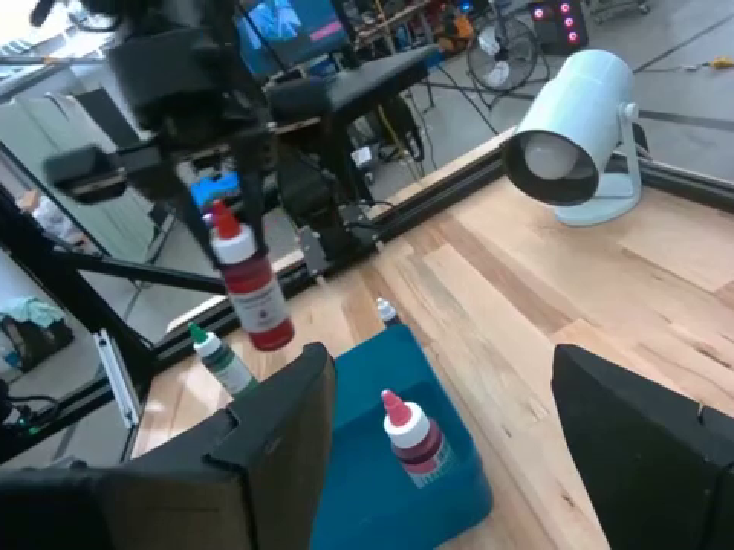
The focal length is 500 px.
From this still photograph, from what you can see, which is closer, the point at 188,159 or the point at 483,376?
the point at 188,159

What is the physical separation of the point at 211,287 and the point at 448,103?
377.7cm

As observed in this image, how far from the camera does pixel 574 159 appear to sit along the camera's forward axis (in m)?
0.52

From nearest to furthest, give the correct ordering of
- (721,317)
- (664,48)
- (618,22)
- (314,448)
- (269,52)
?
(314,448) < (721,317) < (269,52) < (664,48) < (618,22)

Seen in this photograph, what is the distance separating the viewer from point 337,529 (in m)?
0.40

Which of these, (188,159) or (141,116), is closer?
(141,116)

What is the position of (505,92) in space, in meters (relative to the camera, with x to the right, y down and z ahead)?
(1.069, -1.407, 3.768)

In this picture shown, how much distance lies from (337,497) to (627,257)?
14.47 inches

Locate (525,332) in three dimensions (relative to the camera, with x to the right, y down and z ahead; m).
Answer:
(0.156, 0.056, 0.480)

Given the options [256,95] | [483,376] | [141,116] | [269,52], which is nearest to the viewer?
[141,116]

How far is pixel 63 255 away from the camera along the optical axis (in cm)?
71.6

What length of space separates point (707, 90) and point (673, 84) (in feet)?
0.89

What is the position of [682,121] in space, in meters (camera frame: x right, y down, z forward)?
(1.632, -0.795, 2.458)

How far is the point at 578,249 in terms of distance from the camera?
544mm

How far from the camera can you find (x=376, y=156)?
356.8cm

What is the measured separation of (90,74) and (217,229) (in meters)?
4.99

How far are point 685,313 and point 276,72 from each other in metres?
1.15

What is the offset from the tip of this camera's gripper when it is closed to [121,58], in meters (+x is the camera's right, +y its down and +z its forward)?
(-0.149, -0.136, 0.166)

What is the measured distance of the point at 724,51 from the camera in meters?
2.86

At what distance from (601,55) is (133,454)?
0.74 meters

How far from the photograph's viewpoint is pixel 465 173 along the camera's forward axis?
835mm

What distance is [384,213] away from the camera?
0.86m

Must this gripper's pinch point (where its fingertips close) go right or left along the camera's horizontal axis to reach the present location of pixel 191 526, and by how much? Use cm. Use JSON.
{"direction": "left", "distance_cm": 3.4}

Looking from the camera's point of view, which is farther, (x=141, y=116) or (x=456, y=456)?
(x=456, y=456)

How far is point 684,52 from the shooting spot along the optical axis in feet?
10.24

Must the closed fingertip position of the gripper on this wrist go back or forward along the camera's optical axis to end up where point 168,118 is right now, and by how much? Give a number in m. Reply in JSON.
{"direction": "forward", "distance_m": 0.211}

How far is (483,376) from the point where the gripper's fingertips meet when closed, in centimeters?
37.2
